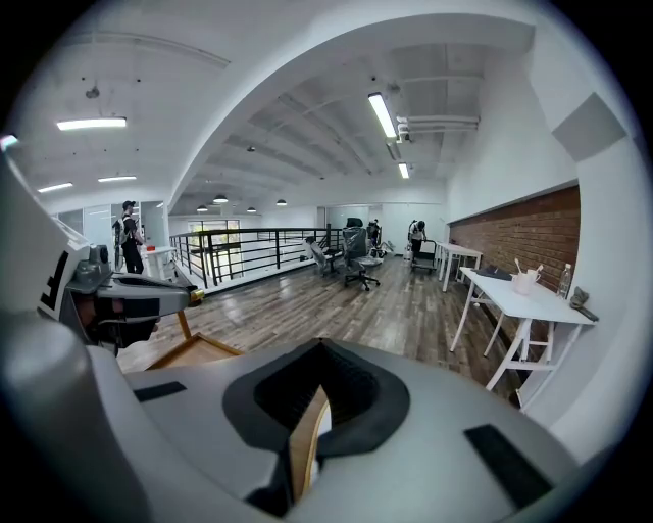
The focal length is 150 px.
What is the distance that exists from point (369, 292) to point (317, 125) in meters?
3.57

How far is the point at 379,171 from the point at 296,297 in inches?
226.00

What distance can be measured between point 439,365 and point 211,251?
3.09 m

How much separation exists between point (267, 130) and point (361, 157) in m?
3.01

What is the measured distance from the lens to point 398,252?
17.925 ft

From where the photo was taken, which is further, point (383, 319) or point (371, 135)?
point (371, 135)

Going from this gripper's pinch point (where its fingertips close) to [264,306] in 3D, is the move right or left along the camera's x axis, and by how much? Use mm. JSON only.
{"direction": "left", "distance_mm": 754}

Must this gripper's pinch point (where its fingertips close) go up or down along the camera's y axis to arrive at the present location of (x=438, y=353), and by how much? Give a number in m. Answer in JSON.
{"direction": "down", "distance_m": 0.716}

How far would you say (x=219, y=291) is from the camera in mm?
2217

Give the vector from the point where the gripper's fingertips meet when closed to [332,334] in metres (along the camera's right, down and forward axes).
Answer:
(0.096, 0.624, 1.316)

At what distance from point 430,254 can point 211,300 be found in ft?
14.73

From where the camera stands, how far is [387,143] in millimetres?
2549

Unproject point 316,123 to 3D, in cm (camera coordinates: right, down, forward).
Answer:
(-13.0, -300.4, 258.2)

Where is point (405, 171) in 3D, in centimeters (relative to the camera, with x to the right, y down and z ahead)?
(248.7, -282.6, 389.7)

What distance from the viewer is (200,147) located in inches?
56.79

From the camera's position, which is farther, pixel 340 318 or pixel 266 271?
pixel 266 271

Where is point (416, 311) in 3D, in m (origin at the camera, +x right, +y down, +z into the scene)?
(1.215, 0.598, 1.774)

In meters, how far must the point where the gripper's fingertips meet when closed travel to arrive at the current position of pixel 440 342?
1.69

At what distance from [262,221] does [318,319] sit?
18.603 ft

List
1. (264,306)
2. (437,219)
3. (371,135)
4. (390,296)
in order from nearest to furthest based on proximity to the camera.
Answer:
1. (264,306)
2. (390,296)
3. (371,135)
4. (437,219)

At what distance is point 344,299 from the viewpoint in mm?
2158

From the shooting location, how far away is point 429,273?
344.1 cm

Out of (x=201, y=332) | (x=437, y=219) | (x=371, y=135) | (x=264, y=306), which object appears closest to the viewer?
(x=201, y=332)

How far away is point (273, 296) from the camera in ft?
7.26

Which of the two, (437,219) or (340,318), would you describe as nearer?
(340,318)

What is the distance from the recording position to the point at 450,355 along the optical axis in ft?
3.22

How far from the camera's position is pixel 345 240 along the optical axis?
8.875ft
